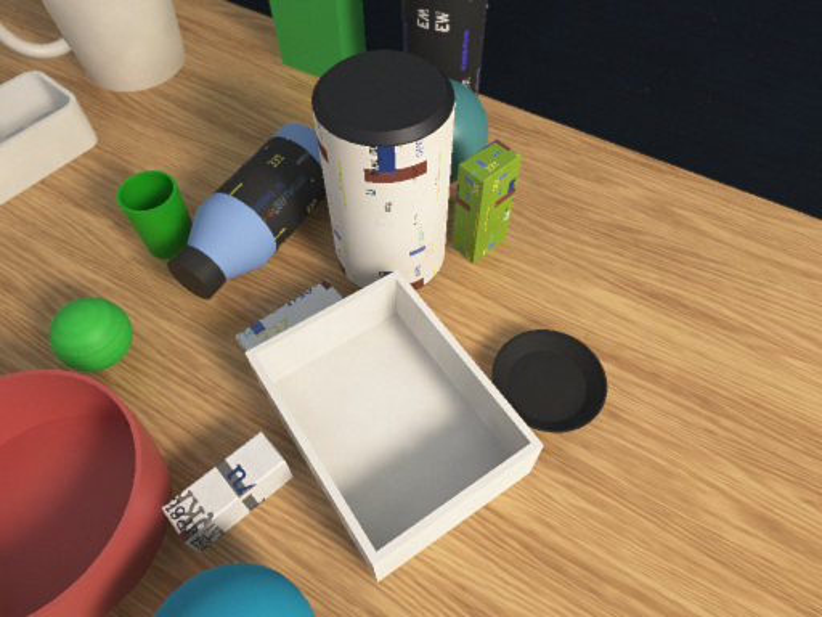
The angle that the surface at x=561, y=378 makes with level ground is 0 deg.
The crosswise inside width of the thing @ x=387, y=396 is 82 mm.
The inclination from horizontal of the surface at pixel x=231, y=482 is 0 deg.
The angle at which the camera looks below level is 57 deg.
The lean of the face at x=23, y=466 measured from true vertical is 90 deg.
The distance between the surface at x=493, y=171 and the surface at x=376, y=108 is 79 mm.
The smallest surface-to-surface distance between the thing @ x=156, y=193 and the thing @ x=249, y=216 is 9 mm.
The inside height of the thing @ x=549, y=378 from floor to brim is 8 mm.
